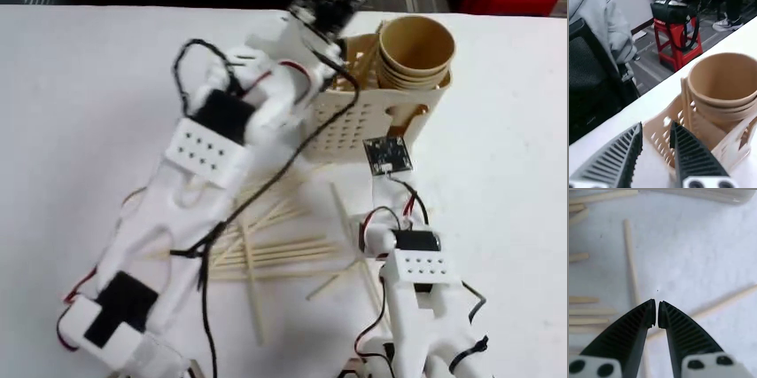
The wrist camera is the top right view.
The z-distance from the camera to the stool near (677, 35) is 1.37 m.
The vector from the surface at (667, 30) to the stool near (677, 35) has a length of 0.09 m.
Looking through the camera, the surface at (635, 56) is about 1.87 m away.
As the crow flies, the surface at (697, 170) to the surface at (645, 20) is 2.42 m.
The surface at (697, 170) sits 0.08 m from the camera.
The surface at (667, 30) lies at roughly 1.35 m from the camera.
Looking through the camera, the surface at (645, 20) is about 2.29 m away.
